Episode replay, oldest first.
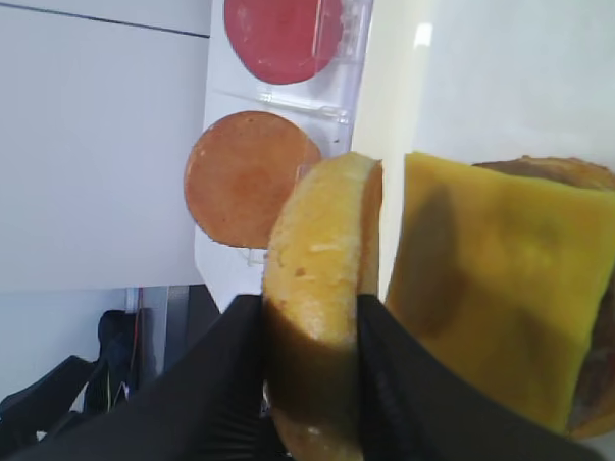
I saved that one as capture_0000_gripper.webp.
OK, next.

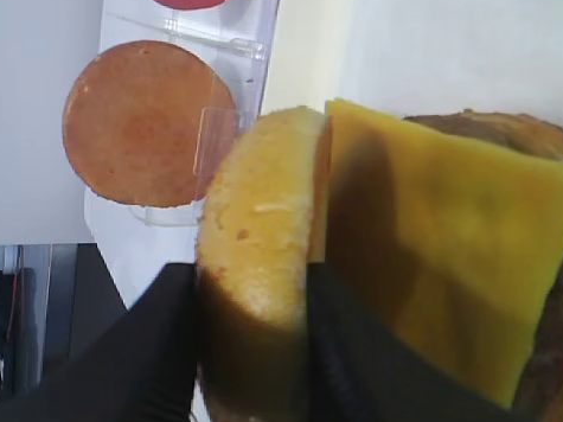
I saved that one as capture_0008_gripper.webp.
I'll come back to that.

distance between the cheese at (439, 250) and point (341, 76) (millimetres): 124
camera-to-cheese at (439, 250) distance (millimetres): 146
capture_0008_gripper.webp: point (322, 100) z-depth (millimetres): 262
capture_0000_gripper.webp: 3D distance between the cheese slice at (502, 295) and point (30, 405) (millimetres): 404
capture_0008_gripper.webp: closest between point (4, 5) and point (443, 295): point (443, 295)
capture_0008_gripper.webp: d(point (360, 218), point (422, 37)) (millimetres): 78
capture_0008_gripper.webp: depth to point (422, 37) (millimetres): 208
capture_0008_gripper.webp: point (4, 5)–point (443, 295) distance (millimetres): 713
